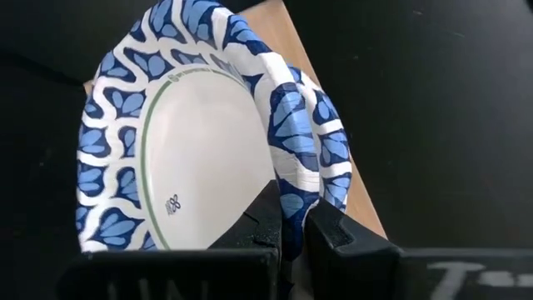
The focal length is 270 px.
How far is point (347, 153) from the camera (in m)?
0.171
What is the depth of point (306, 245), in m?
0.077
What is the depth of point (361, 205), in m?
0.217
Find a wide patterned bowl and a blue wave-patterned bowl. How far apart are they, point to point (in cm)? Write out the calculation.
Wide patterned bowl: pixel (210, 121), depth: about 15.9 cm
Blue wave-patterned bowl: pixel (189, 32), depth: about 11.9 cm
Difference in the image plane: about 3.5 cm
Depth difference = 15.9 - 11.9 = 4.0 cm
Straight-line distance = sqrt(difference in the image plane^2 + depth difference^2) = sqrt(3.5^2 + 4.0^2) = 5.3 cm
